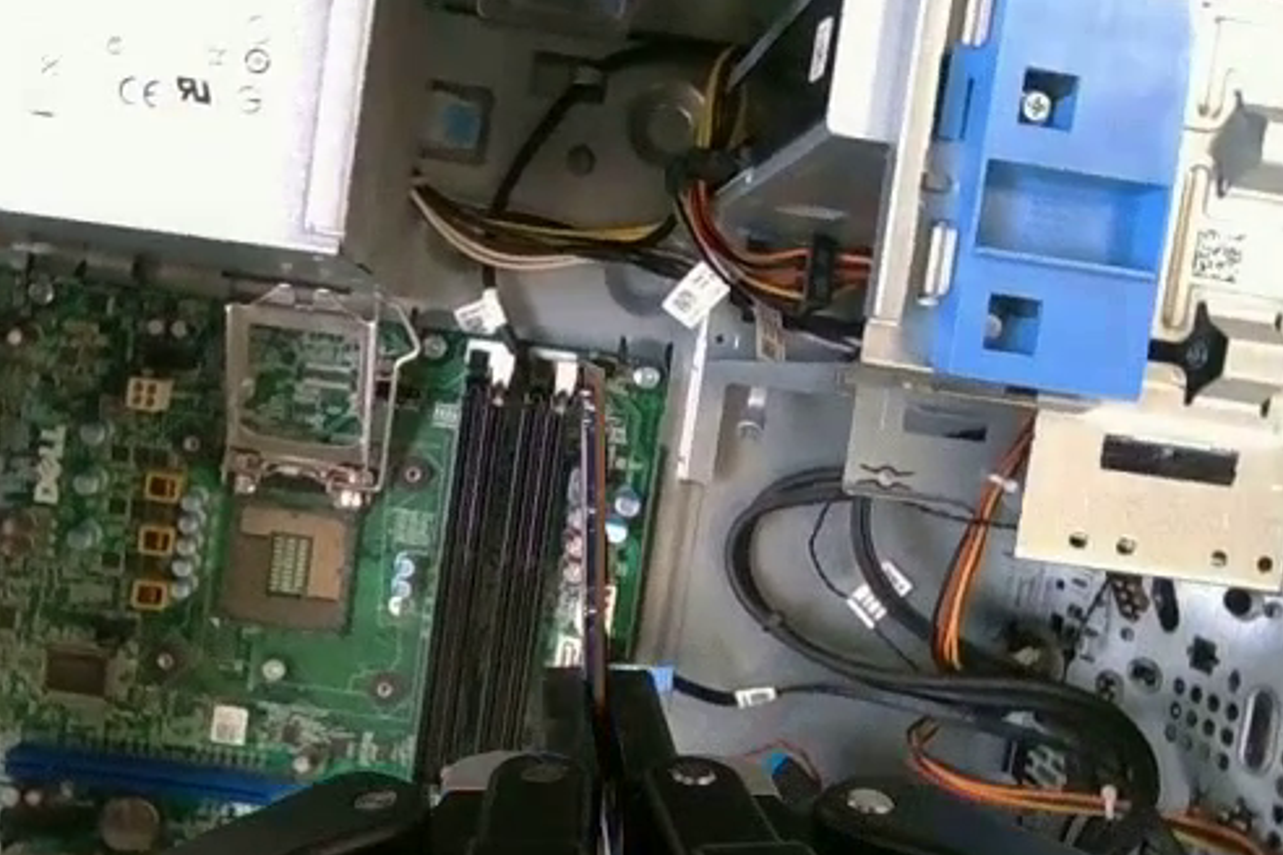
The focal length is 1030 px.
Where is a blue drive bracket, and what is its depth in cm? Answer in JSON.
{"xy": [1057, 142], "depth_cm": 19.5}
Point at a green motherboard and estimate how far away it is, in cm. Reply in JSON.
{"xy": [152, 611], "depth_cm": 35.0}
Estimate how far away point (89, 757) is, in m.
0.348
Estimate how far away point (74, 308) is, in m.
0.342
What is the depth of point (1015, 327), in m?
0.202
